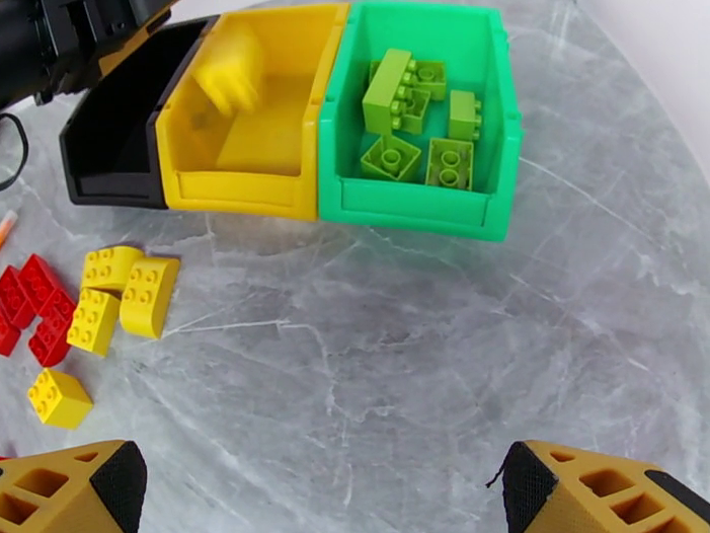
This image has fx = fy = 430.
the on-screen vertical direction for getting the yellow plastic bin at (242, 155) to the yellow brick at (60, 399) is down
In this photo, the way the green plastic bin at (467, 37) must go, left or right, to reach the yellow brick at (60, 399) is left.
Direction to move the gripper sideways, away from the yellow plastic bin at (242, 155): right.
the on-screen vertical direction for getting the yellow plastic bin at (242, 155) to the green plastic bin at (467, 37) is up
